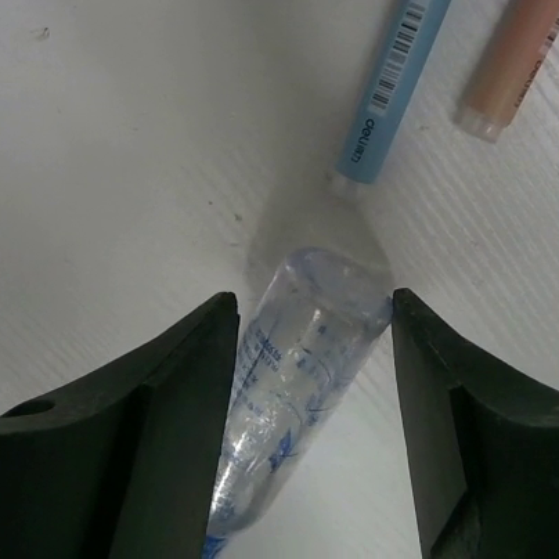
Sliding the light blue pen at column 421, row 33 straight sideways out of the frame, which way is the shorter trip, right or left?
right
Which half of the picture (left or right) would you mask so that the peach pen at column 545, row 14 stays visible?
left
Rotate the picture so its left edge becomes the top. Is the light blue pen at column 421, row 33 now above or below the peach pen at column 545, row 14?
above
